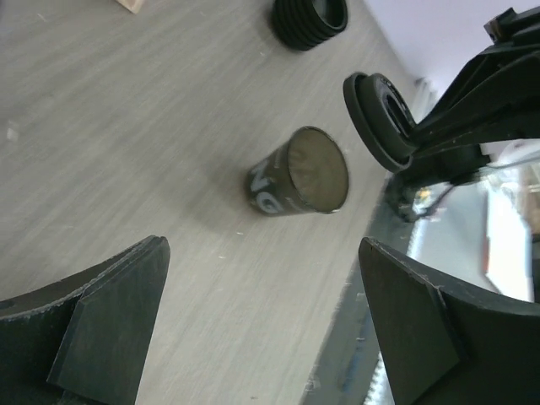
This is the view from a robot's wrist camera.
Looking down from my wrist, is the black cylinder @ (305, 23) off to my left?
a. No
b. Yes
a
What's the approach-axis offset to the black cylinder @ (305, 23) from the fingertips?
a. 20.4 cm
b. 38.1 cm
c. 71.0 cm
b
